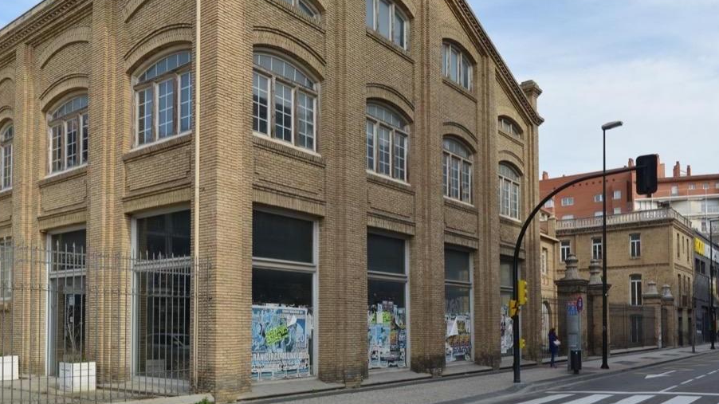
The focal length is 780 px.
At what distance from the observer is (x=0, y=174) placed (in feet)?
81.5

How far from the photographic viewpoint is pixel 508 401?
1772 cm

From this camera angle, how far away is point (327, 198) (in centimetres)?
1915

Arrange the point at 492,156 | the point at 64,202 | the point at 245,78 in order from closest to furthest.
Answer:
the point at 245,78
the point at 64,202
the point at 492,156

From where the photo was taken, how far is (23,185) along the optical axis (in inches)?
886

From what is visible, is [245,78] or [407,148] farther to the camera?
[407,148]

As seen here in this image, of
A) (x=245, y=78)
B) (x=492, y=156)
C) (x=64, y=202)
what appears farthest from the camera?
(x=492, y=156)

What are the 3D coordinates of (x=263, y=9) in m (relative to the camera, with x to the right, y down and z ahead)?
(-2.18, -4.36, 17.65)

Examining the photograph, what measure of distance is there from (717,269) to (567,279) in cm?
5308

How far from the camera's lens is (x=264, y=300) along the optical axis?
17505 mm

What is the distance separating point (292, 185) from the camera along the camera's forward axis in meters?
18.1

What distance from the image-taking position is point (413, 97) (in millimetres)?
23228

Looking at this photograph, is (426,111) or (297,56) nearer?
(297,56)

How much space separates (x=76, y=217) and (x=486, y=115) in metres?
14.4

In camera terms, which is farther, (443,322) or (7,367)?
(443,322)

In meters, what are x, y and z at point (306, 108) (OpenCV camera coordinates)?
(-1.30, -2.30, 19.18)

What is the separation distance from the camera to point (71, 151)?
70.9ft

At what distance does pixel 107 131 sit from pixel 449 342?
12.3 metres

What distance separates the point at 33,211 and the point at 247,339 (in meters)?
9.72

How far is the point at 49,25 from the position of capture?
72.4 ft

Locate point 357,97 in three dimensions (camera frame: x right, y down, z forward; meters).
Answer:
(-0.05, -2.73, 20.27)

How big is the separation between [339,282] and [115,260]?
17.4 feet

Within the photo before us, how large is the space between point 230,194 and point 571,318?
15.3 meters
